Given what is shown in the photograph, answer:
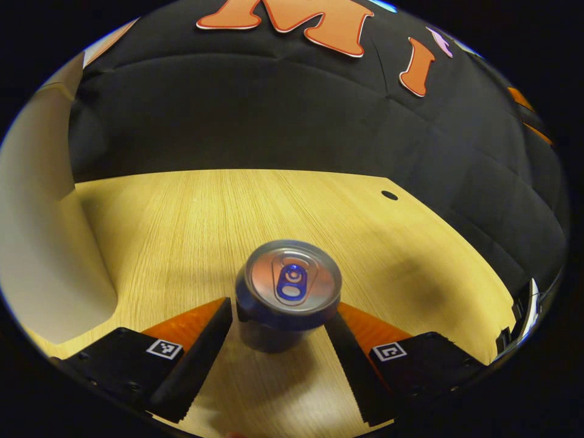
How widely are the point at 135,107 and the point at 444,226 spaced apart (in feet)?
2.678

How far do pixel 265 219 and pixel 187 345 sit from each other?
25.4cm

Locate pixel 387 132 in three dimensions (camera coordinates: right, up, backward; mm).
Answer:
(294, 295, -486)

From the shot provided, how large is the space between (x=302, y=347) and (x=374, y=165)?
0.620 m

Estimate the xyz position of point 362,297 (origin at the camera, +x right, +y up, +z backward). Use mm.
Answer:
(90, -110, -213)

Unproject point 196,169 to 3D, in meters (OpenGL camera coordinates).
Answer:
(-0.223, 0.136, -0.410)

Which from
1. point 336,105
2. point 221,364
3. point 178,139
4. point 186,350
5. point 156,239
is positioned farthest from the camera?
point 336,105

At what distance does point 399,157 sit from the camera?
0.587m

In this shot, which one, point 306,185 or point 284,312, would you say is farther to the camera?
point 306,185

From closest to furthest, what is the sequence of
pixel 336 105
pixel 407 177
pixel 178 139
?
pixel 178 139 → pixel 336 105 → pixel 407 177

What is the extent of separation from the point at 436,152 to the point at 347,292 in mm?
786

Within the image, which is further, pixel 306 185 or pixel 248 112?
pixel 306 185

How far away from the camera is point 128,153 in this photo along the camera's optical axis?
0.952 ft

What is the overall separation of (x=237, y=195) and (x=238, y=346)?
293 millimetres

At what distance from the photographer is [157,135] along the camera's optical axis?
298 millimetres

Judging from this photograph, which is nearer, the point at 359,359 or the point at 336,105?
the point at 359,359

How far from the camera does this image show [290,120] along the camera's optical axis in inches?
15.44

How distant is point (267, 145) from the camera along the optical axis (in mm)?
428

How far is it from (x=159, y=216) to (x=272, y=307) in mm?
272

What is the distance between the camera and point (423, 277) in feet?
0.851

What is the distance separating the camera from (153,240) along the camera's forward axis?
8.65 inches

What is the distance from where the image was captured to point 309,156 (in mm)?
497

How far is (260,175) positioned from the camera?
17.77 inches
